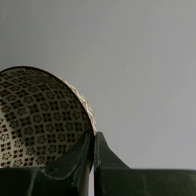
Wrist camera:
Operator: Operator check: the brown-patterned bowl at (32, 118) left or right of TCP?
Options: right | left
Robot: left
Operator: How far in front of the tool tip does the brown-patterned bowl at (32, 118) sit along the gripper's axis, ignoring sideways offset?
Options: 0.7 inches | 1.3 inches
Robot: 1.3 inches
